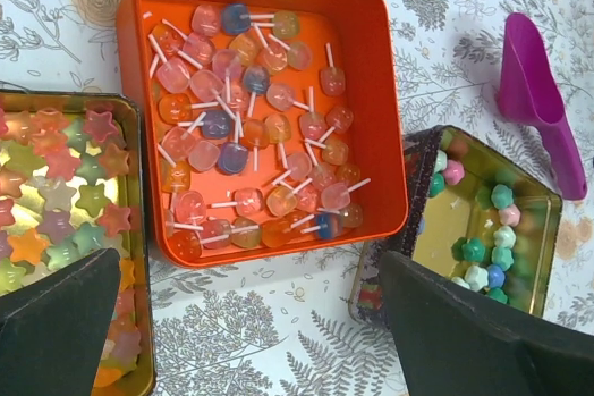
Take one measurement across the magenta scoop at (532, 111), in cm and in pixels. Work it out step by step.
Real size ≈ 5.9 cm
Endpoints: (508, 119), (563, 101)
Size in pixels = sqrt((563 - 508)^2 + (119 - 101)^2) = 58 px
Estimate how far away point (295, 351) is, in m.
0.344
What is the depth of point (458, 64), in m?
0.440
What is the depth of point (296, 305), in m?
0.346
